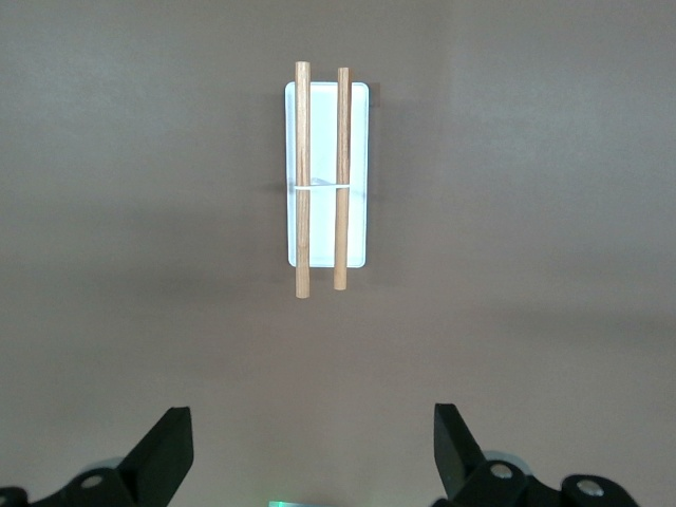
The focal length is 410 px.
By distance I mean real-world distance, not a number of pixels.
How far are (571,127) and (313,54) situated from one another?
34.4cm

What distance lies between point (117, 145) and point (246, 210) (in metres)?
0.188

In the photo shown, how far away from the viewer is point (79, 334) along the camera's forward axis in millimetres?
598

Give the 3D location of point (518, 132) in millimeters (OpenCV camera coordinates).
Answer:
(229, -163, 527)

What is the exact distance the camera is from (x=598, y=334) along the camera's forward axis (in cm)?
58.9

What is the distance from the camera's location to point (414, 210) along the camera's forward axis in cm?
55.2

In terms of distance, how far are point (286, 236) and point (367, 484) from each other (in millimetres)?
420

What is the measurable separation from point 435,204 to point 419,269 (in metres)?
0.093

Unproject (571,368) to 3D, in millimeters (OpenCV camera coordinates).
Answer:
(342, 163, 602)

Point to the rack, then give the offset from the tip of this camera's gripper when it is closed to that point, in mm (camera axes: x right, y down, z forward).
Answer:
(322,137), offset (-13, -215, 355)

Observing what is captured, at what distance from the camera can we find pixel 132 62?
0.513 metres

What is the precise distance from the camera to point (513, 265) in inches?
22.35

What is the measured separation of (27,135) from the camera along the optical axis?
53.4 cm

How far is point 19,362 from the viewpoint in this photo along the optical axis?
0.609 m

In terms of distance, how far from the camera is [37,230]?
563mm

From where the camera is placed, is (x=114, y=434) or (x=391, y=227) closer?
(x=391, y=227)

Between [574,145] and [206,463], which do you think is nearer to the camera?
[574,145]

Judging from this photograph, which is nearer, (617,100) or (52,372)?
(617,100)
